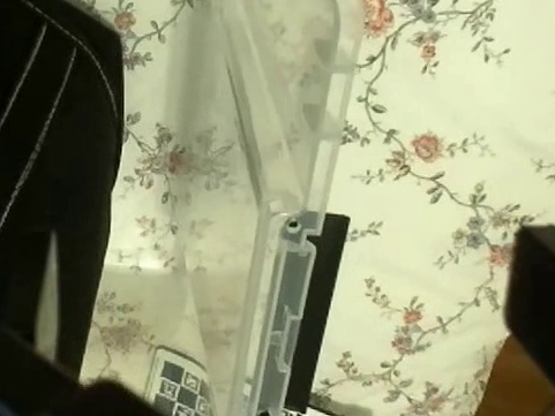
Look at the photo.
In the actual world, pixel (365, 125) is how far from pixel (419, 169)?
Approx. 5.5 centimetres.
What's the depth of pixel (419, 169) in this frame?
Approx. 64.3 centimetres.
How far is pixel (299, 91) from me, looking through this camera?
Approx. 36.4 centimetres.
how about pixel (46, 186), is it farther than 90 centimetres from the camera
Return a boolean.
False
